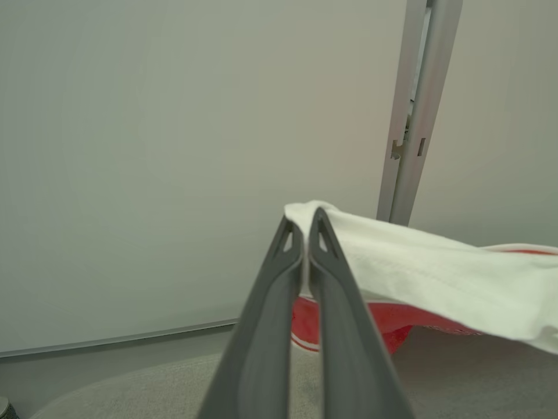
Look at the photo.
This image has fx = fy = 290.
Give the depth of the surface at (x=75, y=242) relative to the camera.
0.523 m
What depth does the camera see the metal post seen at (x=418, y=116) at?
0.455 m
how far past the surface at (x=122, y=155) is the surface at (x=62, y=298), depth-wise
0.158 m
